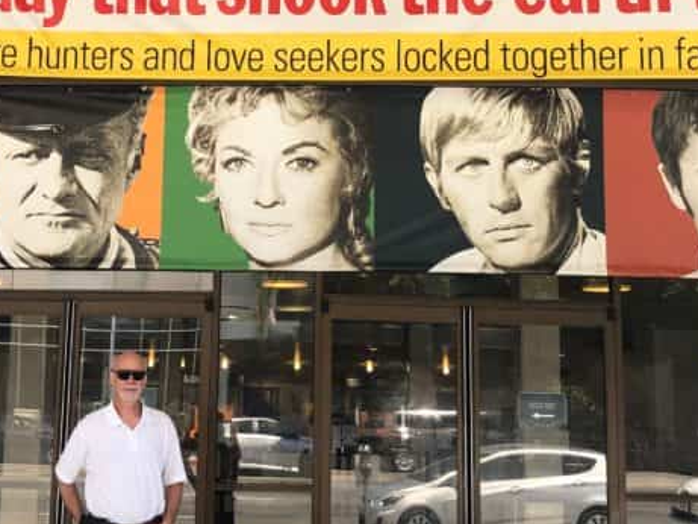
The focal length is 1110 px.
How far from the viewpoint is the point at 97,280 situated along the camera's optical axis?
7294 millimetres

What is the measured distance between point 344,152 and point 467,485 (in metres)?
2.31

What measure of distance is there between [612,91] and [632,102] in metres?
0.13

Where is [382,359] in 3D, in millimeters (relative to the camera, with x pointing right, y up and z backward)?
(209, -632, -7326)

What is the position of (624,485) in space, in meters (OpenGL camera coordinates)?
(1.75, -1.42, -7.37)

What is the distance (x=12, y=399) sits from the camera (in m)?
7.30

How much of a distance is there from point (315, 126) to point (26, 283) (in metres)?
2.27

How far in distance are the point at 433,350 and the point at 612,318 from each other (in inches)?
46.3

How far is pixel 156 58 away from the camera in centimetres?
650

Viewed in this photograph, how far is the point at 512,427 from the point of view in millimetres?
7417

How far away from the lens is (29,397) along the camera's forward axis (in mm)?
7315

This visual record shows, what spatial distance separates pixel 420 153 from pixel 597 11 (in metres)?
1.31

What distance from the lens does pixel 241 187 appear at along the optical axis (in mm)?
6691

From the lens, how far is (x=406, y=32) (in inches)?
258

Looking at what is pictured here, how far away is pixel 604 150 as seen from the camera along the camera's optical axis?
22.4 feet

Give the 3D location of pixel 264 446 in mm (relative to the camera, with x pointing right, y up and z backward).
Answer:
(-554, -1186, -7231)

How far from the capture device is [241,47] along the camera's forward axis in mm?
6509

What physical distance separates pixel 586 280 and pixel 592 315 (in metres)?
0.23
